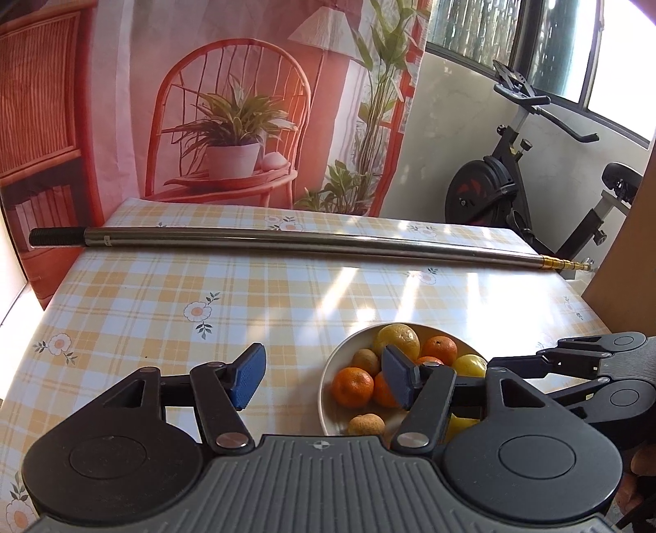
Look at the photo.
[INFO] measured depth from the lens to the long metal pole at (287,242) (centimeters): 41.9
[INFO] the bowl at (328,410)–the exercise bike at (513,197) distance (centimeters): 126.7
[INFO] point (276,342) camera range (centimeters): 30.3
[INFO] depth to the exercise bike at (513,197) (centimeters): 109.6
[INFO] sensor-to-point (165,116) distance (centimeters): 48.3
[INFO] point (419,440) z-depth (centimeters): 6.0
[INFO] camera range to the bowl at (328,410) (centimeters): 23.3
